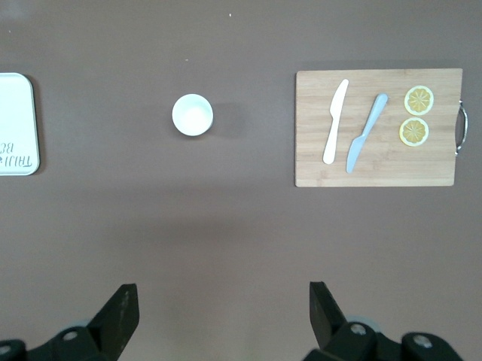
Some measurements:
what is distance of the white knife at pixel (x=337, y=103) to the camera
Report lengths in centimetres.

59.4

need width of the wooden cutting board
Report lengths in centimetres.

32.6

